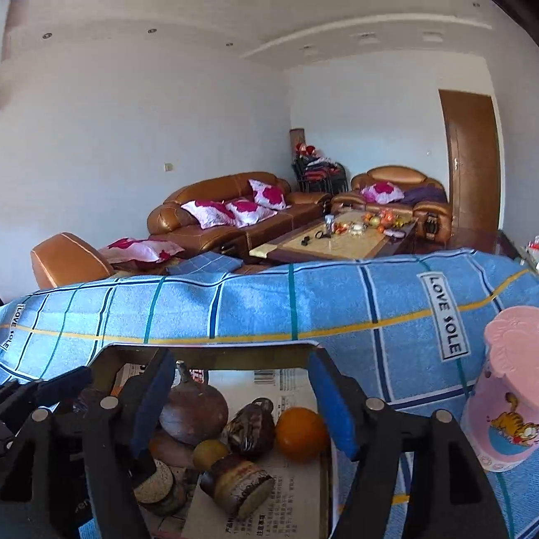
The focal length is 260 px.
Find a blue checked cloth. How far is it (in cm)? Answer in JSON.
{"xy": [208, 263], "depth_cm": 144.3}
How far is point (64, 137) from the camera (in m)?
1.601
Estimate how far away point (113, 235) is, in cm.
221.1
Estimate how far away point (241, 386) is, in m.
0.208
